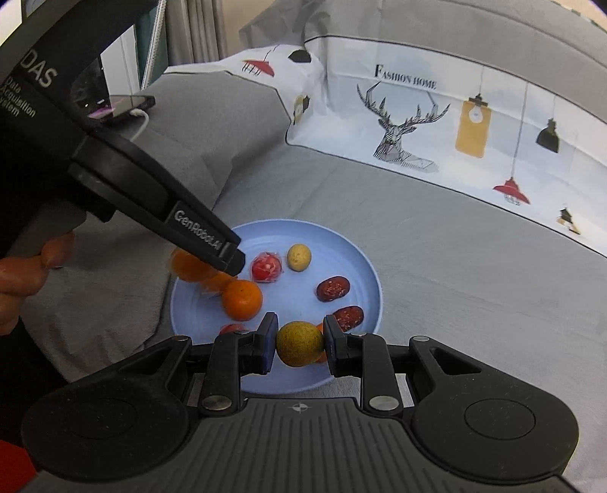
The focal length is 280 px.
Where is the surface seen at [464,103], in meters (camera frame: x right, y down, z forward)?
(0.316, -0.295, 0.427)

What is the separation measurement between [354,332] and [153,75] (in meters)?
0.794

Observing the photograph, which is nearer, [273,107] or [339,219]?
[339,219]

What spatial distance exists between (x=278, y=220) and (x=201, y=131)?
14.8 cm

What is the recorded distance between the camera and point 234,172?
0.387 m

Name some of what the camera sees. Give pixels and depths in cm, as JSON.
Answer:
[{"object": "speckled fruit", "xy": [300, 344], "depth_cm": 12.1}, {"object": "bare small orange", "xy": [242, 299], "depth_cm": 24.6}]

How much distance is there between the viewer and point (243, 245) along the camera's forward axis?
12.41 inches

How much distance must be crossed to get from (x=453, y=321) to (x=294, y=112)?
1.387 feet

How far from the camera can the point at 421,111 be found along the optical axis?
47.6cm

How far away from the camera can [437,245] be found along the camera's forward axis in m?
0.329

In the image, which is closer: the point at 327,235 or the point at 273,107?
the point at 327,235

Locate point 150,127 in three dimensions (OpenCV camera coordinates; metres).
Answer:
(-0.175, -0.146, 0.268)

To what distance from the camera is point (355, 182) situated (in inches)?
16.86

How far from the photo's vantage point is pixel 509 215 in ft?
1.212

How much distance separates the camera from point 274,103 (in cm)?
41.0

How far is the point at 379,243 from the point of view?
33.4cm

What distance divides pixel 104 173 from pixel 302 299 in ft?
0.716

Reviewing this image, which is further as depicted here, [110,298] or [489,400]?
[110,298]
